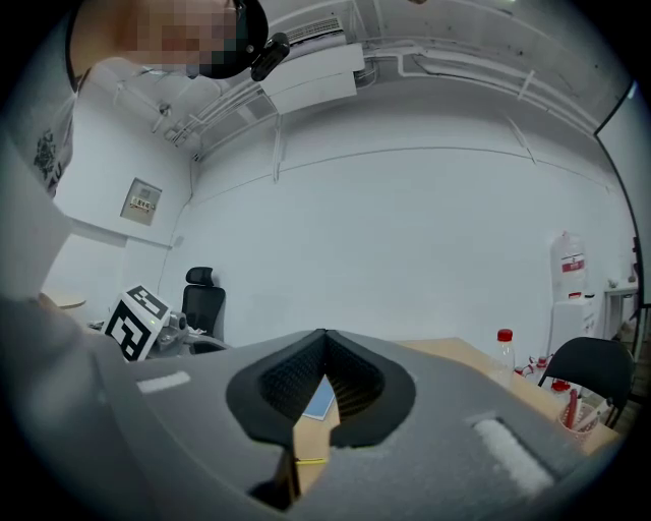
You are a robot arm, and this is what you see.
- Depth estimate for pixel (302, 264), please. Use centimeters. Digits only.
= 104.7
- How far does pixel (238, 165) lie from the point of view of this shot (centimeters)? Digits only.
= 153.0
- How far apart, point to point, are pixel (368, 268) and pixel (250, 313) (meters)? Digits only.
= 0.961
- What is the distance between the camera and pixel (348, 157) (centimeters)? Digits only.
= 110.1
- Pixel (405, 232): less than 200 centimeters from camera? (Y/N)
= Y
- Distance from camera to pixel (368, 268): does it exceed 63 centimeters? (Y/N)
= Y
